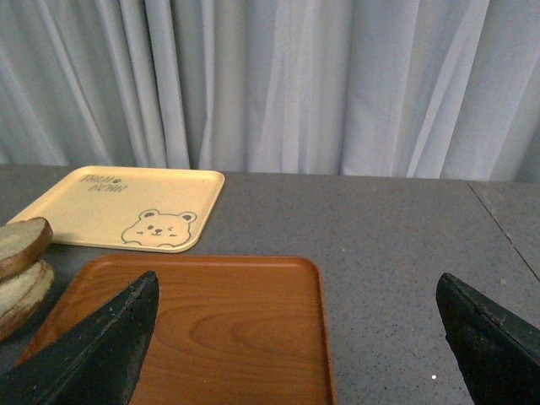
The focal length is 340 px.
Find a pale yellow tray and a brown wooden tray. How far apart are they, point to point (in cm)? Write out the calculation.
Pale yellow tray: pixel (132, 208), depth ≈ 56.9 cm
Brown wooden tray: pixel (240, 337), depth ≈ 35.8 cm
Gap in the image plane ≈ 24.5 cm
Depth gap = 56.9 - 35.8 = 21.1 cm
Straight-line distance = sqrt(gap in the image plane^2 + depth gap^2) = sqrt(24.5^2 + 21.1^2) = 32.3 cm
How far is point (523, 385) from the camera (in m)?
0.069
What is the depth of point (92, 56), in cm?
59.2
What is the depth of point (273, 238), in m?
0.501
